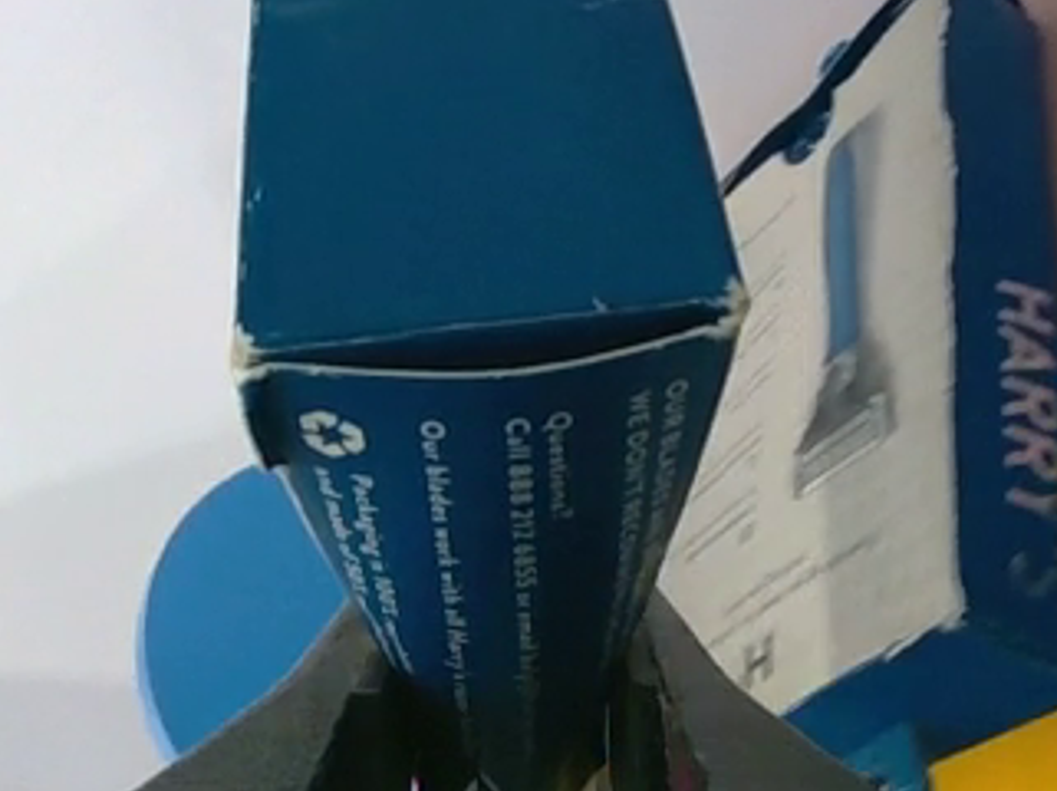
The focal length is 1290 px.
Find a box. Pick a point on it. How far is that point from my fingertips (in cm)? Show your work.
Where the fingertips would meet: pixel (517, 585), depth ~ 14.9 cm
Box: pixel (492, 294), depth ~ 7.8 cm
Forward = object depth - fingertip depth = 7.8 - 14.9 = -7.1 cm
Right of the fingertips ~ -0.1 cm
Down from the fingertips ~ -2.7 cm
Straight-line distance = sqrt(forward**2 + right**2 + down**2) = sqrt((-7.1)**2 + (-0.1)**2 + (-2.7)**2) = 7.6 cm
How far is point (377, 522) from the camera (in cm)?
9.1
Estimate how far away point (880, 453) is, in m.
0.252
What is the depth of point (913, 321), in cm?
26.3
